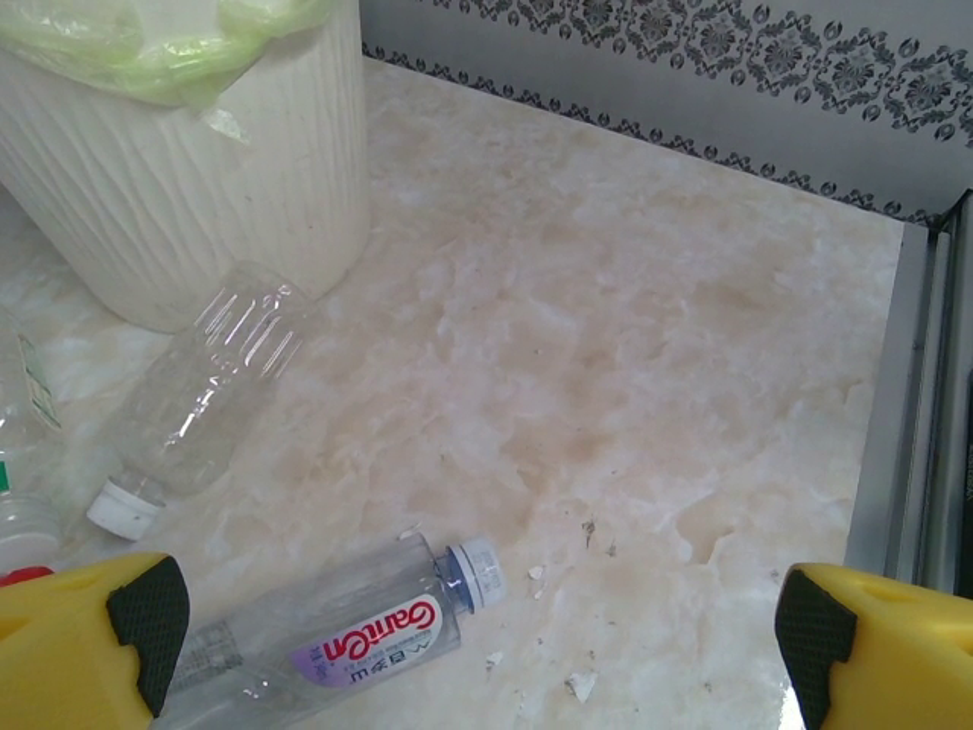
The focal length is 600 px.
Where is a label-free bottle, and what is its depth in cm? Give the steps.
Location: (198, 403)
Edges: (116, 532), (271, 274)
Size in pixels = sqrt((271 - 116)^2 + (532 - 274)^2) = 301 px
Actual size ≈ 16.4 cm
Distance = focal length * actual size / size in pixels = 600 * 16.4 / 301 = 32.7 cm
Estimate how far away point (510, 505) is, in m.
0.34
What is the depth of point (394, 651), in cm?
25.1
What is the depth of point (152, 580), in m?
0.09
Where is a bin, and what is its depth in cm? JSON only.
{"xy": [228, 168], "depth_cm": 31.2}
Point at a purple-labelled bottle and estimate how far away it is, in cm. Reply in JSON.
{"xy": [327, 639], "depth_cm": 24.7}
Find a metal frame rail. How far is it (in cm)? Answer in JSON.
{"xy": [912, 426], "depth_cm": 39.4}
